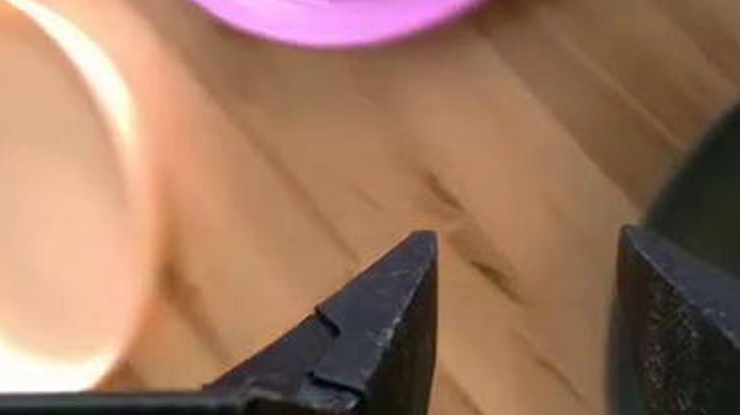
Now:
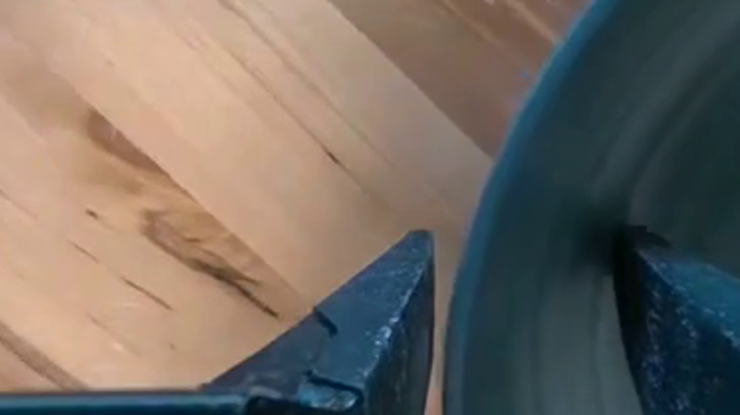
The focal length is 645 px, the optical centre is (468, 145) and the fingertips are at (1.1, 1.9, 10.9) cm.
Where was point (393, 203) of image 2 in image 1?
[590, 238]
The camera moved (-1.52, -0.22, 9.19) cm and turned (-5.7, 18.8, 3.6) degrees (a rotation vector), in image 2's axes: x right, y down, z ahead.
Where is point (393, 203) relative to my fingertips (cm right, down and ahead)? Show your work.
In image 1: (590, 238)
Lens distortion: small
With the camera's turn undone = (590, 238) rotated by (5.7, -18.8, -3.6) degrees = (380, 171)
Parallax in y = 171 - 203 = -32 px
Pixels from centre = 171 - 145 = 26 px
Depth = (focal length · move down - pixels from centre · move ahead) / parallax = (645 · (-0.22) - 26 · 9.19) / (-32) = (-141.9 - 238.94) / (-32) = -380.84 / (-32) = 11.9 cm
Right of the camera = (x - centre x) · depth / focal length = (393 - 468) · 11.9 / 645 = -1.4 cm
Down from the camera = (y - centre y) · depth / focal length = (203 - 145) · 11.9 / 645 = 1.1 cm
From the fingertips = (right, down, depth) - fingertips = (-1.4, 1.1, 11.9) - (1.1, 1.9, 10.9) = (-2.5, -0.8, 1.0) cm
Is that point where the fingertips would close? maybe
